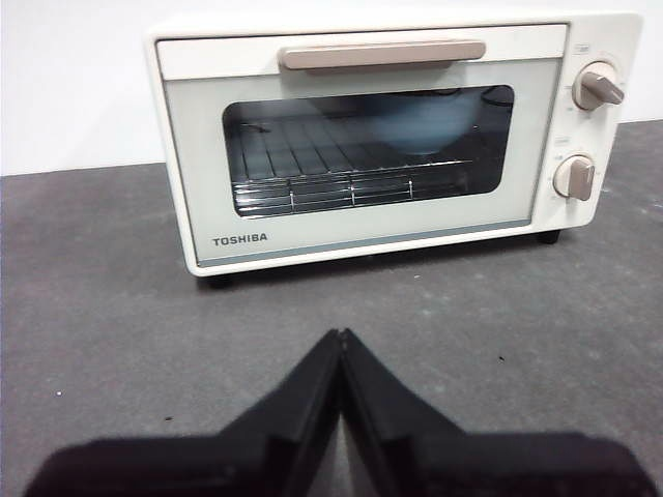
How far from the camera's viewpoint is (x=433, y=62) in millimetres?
328

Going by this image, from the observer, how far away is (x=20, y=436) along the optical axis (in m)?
0.269

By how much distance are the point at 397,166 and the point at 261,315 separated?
0.520 ft

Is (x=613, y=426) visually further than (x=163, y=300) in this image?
No

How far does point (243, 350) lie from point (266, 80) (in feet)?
0.606

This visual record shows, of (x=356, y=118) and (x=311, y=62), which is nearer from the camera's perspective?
(x=311, y=62)

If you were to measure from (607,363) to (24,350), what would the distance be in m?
0.401

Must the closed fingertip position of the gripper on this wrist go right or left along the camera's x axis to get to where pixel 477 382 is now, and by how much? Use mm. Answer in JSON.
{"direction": "right", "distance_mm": 87}

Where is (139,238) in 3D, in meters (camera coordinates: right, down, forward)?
(-0.203, -0.011, 0.480)

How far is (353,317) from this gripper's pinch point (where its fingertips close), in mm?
239

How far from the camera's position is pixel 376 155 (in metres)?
0.365

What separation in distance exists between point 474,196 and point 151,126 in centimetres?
49.0

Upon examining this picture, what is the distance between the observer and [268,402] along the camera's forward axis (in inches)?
3.56

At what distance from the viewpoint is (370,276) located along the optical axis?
1.344ft

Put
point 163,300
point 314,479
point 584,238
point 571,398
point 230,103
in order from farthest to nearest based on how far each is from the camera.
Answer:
point 584,238, point 163,300, point 230,103, point 571,398, point 314,479

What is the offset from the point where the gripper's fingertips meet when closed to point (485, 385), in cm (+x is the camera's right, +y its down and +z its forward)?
(9.1, 5.7, 17.5)

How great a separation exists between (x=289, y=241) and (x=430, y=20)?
7.37 inches

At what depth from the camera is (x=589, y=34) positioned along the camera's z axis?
0.343 m

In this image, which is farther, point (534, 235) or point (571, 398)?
point (534, 235)

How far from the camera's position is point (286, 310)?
0.370 m

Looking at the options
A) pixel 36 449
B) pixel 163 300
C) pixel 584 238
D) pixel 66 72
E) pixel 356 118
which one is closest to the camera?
pixel 36 449

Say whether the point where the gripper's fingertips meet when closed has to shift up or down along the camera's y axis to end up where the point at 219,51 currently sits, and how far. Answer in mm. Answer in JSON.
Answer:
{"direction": "up", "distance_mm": 154}

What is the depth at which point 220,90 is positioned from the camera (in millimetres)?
309

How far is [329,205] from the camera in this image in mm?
373

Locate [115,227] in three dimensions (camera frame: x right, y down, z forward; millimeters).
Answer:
(-239, -23, 506)

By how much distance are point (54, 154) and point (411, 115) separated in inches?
21.52

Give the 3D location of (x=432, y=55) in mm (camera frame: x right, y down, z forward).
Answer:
(61, -128, 311)
